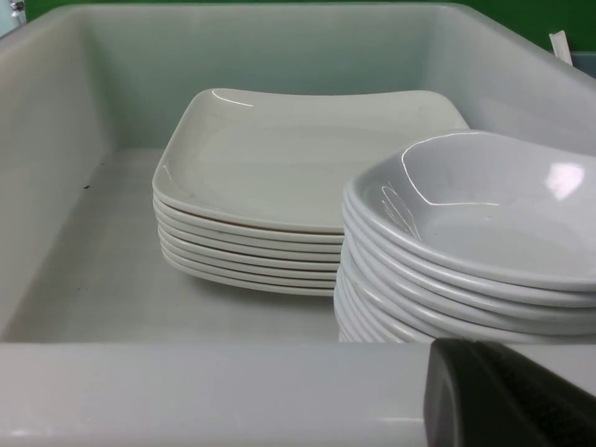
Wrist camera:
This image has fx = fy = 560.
camera to the point at column 587, row 321 distance pls
In metres, please. Tell me briefly. Answer: 0.188 m or so.
What's the camera's distance to the point at column 584, row 33? In metres, please. Tell me briefly. Answer: Maybe 0.629 m.
What is the depth value of the point at column 489, row 210? In metres, please. Tell me briefly. Answer: Looks like 0.268 m.
Report the depth value at the point at column 108, row 89. In metres, please. Tell me briefly. Answer: Estimated at 0.560 m.
Can you estimate how far the point at column 210, row 377 is from the point at column 371, row 226? In metres, please. Tell me briefly. Answer: Roughly 0.106 m in a straight line.
what is distance of the point at column 333, row 208 to the camera
In metres, please. Tell me briefly. Answer: That's 0.376 m.
Could you check which is nearer to the camera, the point at column 371, row 226 or the point at column 210, row 377? Tell me briefly. Answer: The point at column 210, row 377 is closest.
The point at column 584, row 33 to the point at column 333, row 208, how far? In metres, please. Tell me briefly. Answer: Roughly 0.427 m.
